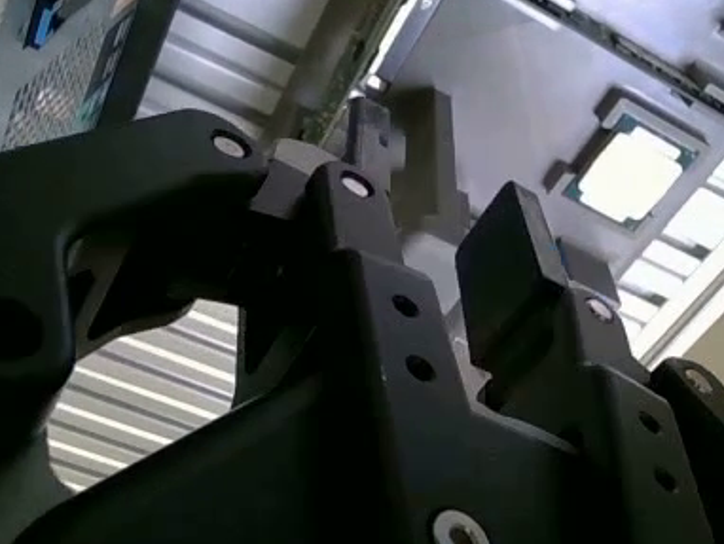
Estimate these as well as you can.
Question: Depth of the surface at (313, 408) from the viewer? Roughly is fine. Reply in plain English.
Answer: The surface at (313, 408) lies at roughly 8 cm from the camera.

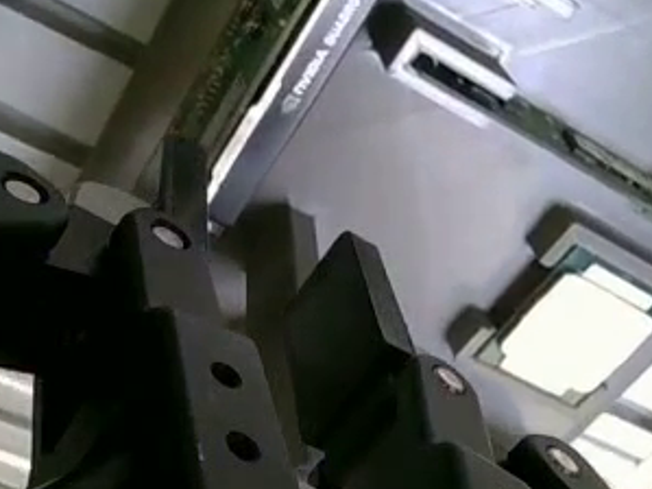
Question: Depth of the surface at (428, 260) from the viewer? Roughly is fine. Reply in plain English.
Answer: The surface at (428, 260) lies at roughly 30 cm from the camera.

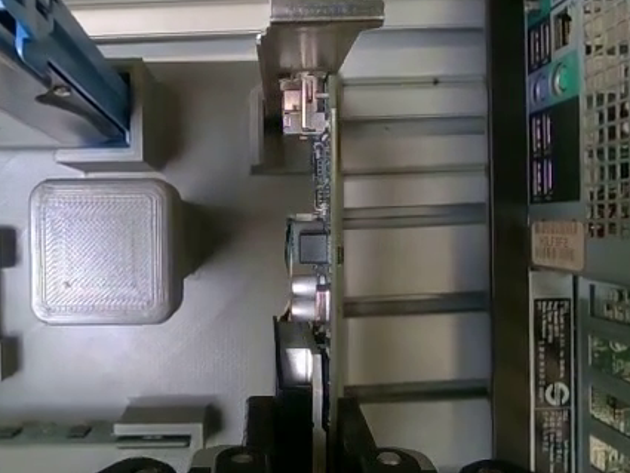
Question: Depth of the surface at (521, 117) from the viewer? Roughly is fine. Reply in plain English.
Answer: The surface at (521, 117) lies at roughly 25 cm from the camera.

